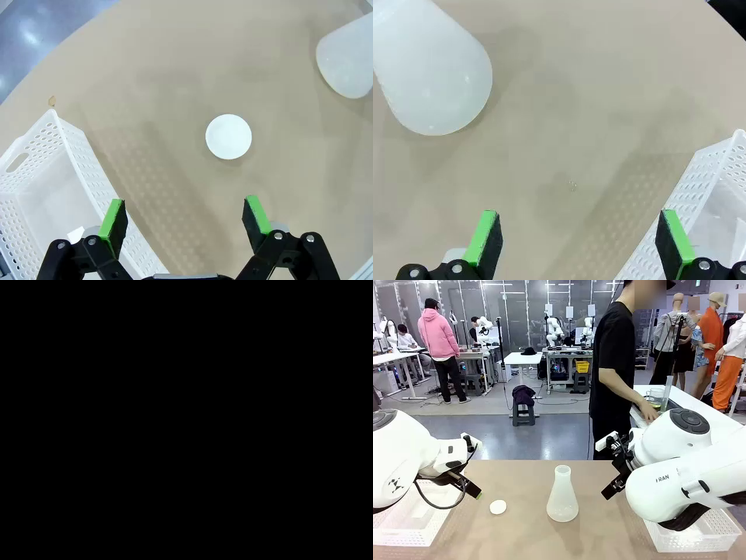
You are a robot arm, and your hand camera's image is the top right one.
**Looking at this photo, is the empty translucent conical flask at 424,63 farther from the camera than the surface at 689,127? Answer yes or no.**
no

**Could you figure out which of the surface at 708,183 and the surface at 538,70 is farther away?**
surface at 538,70

**Estimate how far the empty translucent conical flask at 424,63 lies from the surface at 663,140 in the physical scene. [cm] Just the number.**
23.5

